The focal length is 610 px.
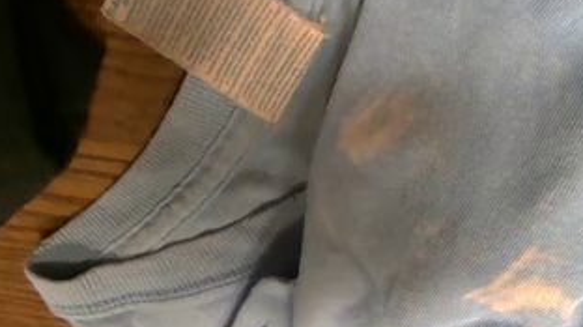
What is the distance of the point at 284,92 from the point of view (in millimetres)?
157

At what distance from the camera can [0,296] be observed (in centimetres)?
20.2

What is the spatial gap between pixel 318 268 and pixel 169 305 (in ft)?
0.178

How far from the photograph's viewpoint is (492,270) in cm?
14.7

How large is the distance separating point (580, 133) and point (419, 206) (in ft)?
0.141

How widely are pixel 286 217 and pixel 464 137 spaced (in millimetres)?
55

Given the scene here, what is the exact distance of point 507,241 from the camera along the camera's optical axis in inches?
5.71

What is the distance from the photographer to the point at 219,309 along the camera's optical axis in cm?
19.3

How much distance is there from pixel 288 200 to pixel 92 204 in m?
0.057

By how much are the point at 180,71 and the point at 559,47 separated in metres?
0.094

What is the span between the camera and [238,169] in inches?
6.66

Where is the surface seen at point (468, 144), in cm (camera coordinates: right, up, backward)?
(4.4, 0.5, -14.9)

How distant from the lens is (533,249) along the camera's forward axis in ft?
0.470

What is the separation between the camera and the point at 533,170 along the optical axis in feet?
0.468

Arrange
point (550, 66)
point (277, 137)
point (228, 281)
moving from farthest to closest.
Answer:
point (228, 281)
point (277, 137)
point (550, 66)

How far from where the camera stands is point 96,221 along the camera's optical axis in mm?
182

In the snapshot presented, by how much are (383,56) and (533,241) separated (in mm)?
58

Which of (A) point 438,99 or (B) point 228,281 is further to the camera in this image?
(B) point 228,281

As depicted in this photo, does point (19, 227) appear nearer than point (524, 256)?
No

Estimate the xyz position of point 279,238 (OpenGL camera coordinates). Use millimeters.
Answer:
(-3, -22, -178)

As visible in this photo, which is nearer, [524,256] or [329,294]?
[524,256]

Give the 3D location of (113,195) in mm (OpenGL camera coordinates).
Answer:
(-50, -9, -178)

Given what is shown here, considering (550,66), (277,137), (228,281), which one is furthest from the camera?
(228,281)
